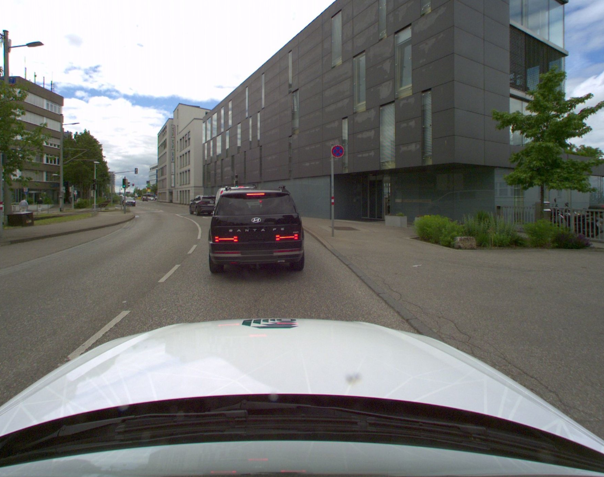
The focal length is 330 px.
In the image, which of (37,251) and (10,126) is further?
(10,126)

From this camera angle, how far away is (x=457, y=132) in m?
13.3

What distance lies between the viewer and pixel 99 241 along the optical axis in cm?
1197

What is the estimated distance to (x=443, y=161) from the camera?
1380 cm

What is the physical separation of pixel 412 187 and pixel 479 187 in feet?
11.6

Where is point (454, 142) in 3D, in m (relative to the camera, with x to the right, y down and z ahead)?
(5.90, -3.76, 13.33)

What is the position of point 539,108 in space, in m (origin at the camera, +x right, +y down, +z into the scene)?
(7.25, -4.00, 10.67)

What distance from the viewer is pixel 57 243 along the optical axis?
10785 millimetres

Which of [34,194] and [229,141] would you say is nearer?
[229,141]

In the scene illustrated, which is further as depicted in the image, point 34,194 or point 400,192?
point 34,194

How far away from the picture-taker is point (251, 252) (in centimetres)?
597

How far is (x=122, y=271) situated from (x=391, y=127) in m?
13.8

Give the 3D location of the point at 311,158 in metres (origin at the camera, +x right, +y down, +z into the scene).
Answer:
(0.56, -5.35, 21.97)

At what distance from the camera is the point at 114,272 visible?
21.9 ft

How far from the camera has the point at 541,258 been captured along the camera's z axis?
27.5 feet

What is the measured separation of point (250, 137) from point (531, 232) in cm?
2561

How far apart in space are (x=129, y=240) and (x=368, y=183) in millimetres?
14768

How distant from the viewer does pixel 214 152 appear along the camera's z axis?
1648 inches

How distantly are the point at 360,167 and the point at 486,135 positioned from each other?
5.81 m

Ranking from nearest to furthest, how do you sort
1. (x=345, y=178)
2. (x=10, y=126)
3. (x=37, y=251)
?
(x=37, y=251) < (x=10, y=126) < (x=345, y=178)

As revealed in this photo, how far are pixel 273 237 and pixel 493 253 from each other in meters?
6.06

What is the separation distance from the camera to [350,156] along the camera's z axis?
61.0 feet

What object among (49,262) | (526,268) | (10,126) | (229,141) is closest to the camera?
(526,268)
